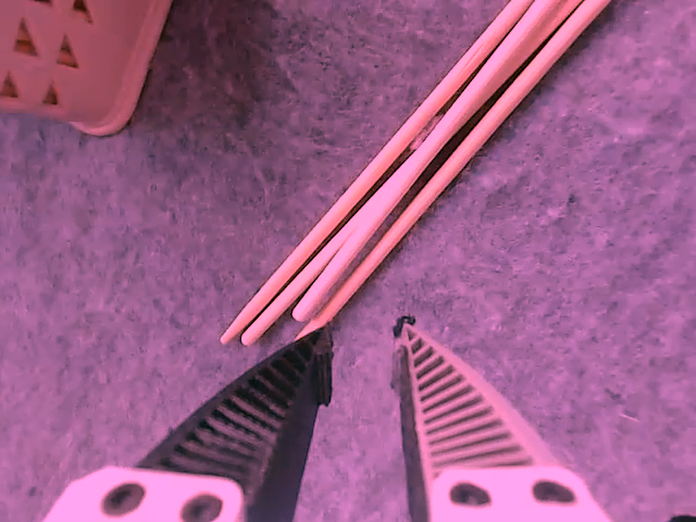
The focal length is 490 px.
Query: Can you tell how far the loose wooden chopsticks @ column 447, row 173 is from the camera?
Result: 15.9 cm.
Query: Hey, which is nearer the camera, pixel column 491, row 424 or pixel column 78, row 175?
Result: Pixel column 491, row 424.
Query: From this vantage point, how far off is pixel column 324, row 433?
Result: 19.0 cm.
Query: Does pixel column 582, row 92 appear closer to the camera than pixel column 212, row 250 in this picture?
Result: Yes.
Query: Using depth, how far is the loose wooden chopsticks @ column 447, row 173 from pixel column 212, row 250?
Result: 9.6 cm.
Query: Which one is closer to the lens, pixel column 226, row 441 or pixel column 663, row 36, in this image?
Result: Pixel column 226, row 441.
